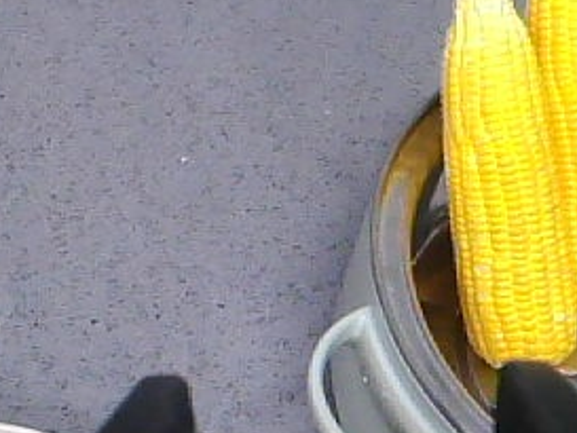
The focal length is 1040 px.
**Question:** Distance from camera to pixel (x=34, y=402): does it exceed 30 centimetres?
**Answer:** yep

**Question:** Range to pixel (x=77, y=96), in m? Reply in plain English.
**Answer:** The z-distance from the camera to pixel (x=77, y=96) is 0.602 metres.

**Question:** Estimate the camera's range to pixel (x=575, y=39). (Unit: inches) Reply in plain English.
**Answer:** The z-distance from the camera to pixel (x=575, y=39) is 16.7 inches.

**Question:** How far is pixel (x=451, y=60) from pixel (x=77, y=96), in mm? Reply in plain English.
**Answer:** The estimated distance from pixel (x=77, y=96) to pixel (x=451, y=60) is 263 millimetres.

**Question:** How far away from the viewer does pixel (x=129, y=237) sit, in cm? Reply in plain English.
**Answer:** From the viewpoint of this photo, pixel (x=129, y=237) is 54.9 centimetres away.

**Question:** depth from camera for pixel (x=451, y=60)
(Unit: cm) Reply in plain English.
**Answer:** Looking through the camera, pixel (x=451, y=60) is about 41.7 centimetres away.

